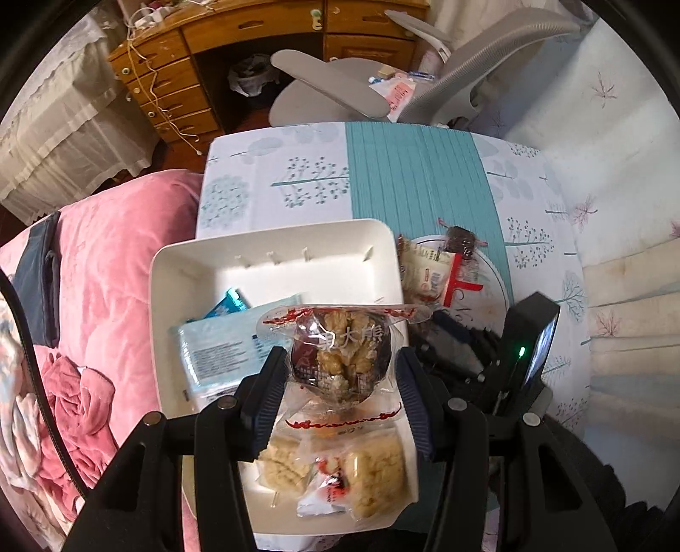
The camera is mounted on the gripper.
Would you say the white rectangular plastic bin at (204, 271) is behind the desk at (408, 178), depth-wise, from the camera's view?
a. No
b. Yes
a
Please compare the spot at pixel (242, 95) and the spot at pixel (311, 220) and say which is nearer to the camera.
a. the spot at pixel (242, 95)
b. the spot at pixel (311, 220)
b
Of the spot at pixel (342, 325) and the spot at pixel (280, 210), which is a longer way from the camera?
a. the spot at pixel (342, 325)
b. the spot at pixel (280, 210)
b
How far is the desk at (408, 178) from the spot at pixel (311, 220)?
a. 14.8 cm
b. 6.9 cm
a
